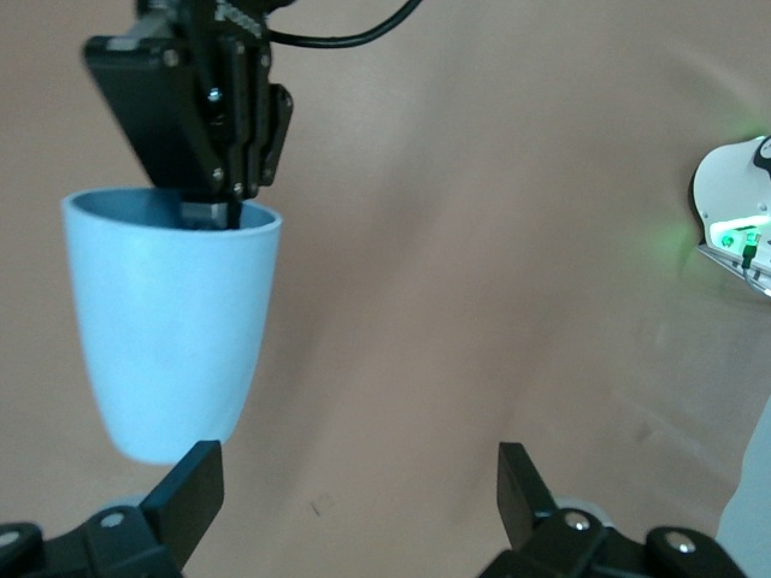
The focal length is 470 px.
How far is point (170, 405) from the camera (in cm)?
25.3
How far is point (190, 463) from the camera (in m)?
0.133
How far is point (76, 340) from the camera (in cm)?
54.6
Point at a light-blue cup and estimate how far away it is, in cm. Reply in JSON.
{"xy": [172, 298], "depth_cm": 23.0}
